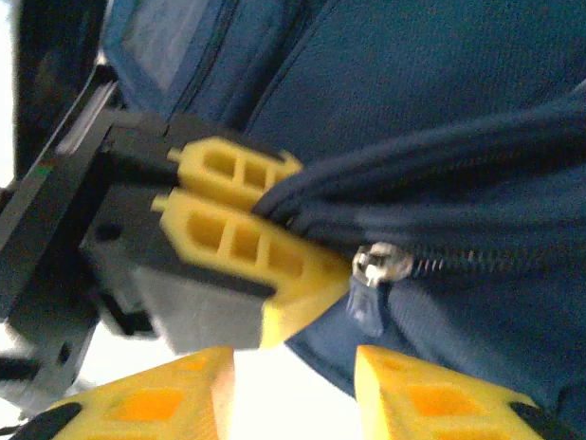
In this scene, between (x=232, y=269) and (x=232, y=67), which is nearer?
(x=232, y=269)

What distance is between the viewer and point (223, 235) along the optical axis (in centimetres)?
10.1

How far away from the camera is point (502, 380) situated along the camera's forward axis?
109mm

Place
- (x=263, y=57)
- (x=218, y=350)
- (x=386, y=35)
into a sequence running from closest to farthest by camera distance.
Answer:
1. (x=218, y=350)
2. (x=386, y=35)
3. (x=263, y=57)

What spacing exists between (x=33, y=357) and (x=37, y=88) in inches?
2.49

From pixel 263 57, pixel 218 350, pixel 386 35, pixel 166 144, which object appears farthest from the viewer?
pixel 263 57

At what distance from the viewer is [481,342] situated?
0.112 meters

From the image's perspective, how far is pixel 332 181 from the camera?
0.099 meters

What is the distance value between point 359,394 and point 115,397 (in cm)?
5.5

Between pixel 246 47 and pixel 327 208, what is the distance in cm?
13.2

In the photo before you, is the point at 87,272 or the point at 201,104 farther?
the point at 201,104

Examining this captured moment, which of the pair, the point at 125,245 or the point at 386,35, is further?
the point at 386,35

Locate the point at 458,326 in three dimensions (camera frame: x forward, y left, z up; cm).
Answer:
(11.4, -5.1, -3.3)

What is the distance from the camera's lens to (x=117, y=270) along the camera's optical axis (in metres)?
0.093

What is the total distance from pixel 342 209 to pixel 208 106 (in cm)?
13.6

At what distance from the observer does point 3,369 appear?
0.296 feet

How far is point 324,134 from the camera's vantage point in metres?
0.174

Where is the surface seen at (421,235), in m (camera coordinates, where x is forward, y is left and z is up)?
(0.089, -0.031, -0.004)

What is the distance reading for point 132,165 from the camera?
10.8 centimetres

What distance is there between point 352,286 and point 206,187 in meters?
0.055

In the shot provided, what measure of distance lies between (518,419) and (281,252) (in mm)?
67

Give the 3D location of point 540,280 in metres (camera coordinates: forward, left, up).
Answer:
(0.107, -0.072, -0.017)

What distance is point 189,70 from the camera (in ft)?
0.702
